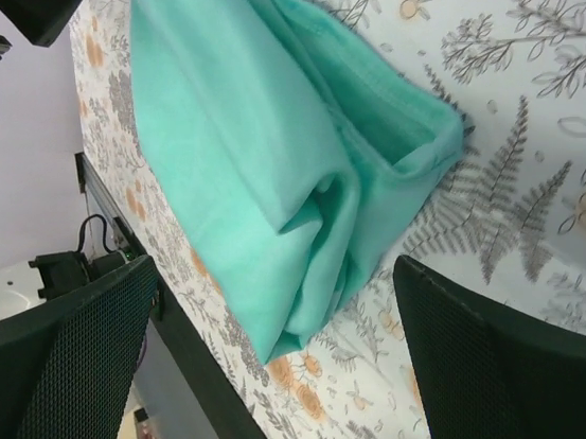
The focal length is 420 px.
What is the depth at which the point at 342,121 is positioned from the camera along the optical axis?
20.1cm

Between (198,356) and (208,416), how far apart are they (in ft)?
0.32

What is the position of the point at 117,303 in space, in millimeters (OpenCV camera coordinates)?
(-47, 23, 110)

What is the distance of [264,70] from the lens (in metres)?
0.19

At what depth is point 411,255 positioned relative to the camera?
0.696ft

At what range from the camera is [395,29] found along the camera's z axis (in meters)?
0.19

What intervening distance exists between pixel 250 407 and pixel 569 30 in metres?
0.41

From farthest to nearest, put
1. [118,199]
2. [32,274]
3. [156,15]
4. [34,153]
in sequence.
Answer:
[34,153]
[118,199]
[32,274]
[156,15]

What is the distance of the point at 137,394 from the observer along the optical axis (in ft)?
3.16

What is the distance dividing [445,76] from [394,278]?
8.8 cm

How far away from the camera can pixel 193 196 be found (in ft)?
0.94

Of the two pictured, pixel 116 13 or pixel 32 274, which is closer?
pixel 116 13

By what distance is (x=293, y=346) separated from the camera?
0.905 ft

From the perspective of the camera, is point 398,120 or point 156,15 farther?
point 156,15

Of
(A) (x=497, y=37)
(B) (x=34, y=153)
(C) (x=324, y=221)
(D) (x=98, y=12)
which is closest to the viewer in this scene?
(A) (x=497, y=37)

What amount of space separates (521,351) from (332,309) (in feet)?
0.57

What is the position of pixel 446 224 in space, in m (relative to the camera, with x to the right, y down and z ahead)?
(0.070, 0.002, 0.191)

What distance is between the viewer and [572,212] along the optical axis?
0.15 m

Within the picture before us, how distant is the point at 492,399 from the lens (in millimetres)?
82

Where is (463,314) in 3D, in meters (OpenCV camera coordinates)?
(0.038, 0.021, 0.094)

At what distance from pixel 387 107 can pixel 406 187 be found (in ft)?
0.15

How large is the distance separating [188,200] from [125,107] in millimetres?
281

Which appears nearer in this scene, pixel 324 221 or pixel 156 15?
pixel 324 221
